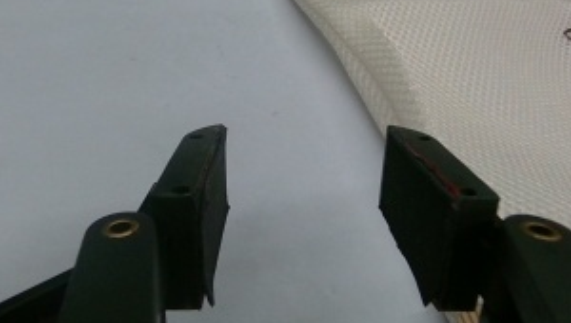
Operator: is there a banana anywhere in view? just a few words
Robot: no, no banana
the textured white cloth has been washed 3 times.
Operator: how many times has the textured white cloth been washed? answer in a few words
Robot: 3 times
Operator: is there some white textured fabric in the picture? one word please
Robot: yes
Operator: If you measured straight from the spot at pixel (512, 52) to the surface at (507, 194) with a ruler, what would you get?
Robot: They're about 10.9 cm apart.
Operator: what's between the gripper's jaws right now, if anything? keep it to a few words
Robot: nothing, they're empty
